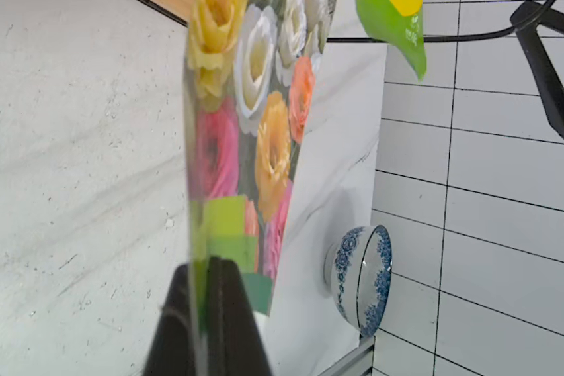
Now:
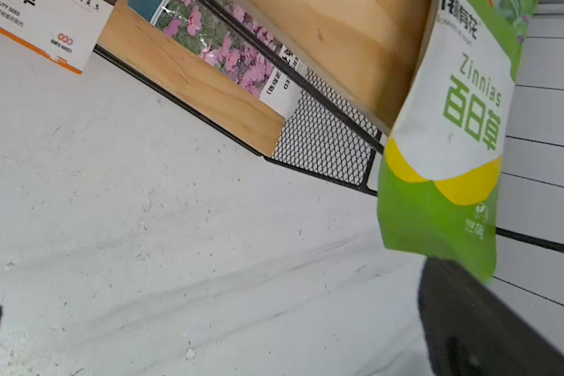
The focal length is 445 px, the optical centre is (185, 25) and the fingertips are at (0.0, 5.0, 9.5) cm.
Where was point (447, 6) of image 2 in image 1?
out of view
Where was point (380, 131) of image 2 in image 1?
out of view
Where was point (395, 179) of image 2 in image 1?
out of view
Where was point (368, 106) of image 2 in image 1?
out of view
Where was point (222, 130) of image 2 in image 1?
[170, 15]
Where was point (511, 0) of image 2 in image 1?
out of view
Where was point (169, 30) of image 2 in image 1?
out of view
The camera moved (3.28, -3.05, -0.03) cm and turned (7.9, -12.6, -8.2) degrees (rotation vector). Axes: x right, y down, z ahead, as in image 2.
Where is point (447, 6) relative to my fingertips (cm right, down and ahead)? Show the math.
In image 1: out of view, so can't triangulate
Depth ~ 17.7 cm
Right of the camera = (x - centre x) * depth / focal length = (447 - 185) * 17.7 / 445 = 10.4 cm
Down from the camera = (y - centre y) * depth / focal length = (6 - 25) * 17.7 / 445 = -0.8 cm
Offset = (right, down, depth) - fingertips = (10.4, -0.8, 17.7) - (0.0, 5.0, 9.5) = (10.4, -5.8, 8.2) cm
If I closed now, would that point be between the fingertips? no
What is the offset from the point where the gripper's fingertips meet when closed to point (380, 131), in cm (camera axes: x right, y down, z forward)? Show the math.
In image 1: out of view, so can't triangulate
Depth ~ 19.9 cm
Right of the camera ~ 8.7 cm
Down from the camera ~ 4.4 cm
Offset = (right, down, depth) - fingertips = (8.7, 4.4, 19.9) - (0.0, 5.0, 9.5) = (8.7, -0.6, 10.4) cm
If I closed now, would that point be between the fingertips? no
